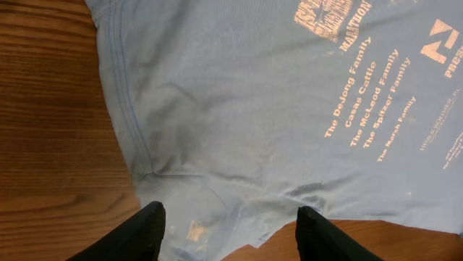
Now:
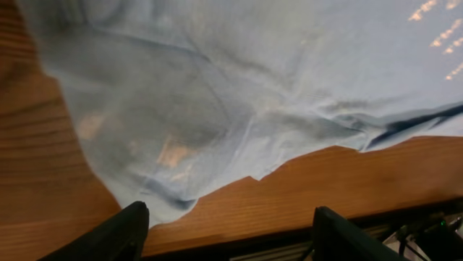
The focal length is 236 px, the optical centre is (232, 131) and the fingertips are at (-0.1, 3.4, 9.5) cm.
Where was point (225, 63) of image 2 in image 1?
[219, 178]
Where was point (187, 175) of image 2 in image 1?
[205, 246]
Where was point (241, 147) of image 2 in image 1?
[237, 225]
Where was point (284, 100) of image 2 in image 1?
[259, 192]
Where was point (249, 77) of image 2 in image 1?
[234, 183]
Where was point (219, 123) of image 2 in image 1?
[221, 210]
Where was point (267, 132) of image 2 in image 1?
[252, 213]
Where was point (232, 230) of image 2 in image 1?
out of view
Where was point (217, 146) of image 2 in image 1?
[221, 225]
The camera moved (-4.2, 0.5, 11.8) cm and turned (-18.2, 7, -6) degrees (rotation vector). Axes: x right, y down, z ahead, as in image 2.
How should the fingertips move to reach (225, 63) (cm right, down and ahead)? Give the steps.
In image 1: (219, 178)
Lens distortion: small
With the camera's turn undone = (219, 178) rotated by (18.2, -7, 6) degrees = (189, 99)
Parallax in x = 189 - 225 = -36 px
Pixels from centre = 189 - 232 = -43 px
Depth = (focal length · move right - pixels from centre · move ahead) / parallax = (236 · (-4.2) - (-43) · 11.8) / (-36) = (-991.2 - (-507.4)) / (-36) = -483.8 / (-36) = 13.4 cm
Right of the camera = (x - centre x) · depth / focal length = (225 - 232) · 13.4 / 236 = -0.4 cm
Down from the camera = (y - centre y) · depth / focal length = (63 - 131) · 13.4 / 236 = -3.9 cm
Offset = (right, down, depth) - fingertips = (-0.4, -3.9, 13.4) - (-0.1, 3.4, 9.5) = (-0.3, -7.3, 3.9) cm
Between the fingers? no
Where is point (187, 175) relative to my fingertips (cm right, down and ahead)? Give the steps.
In image 1: (205, 246)
Lens distortion: small, but the parallax is too slight for a reliable depth
Estimated depth ≈ 18.3 cm
Right of the camera = (x - centre x) · depth / focal length = (187 - 232) · 18.3 / 236 = -3.5 cm
Down from the camera = (y - centre y) · depth / focal length = (175 - 131) · 18.3 / 236 = 3.4 cm
Offset = (right, down, depth) - fingertips = (-3.5, 3.4, 18.3) - (-0.1, 3.4, 9.5) = (-3.4, 0.0, 8.8) cm
Between the fingers? no
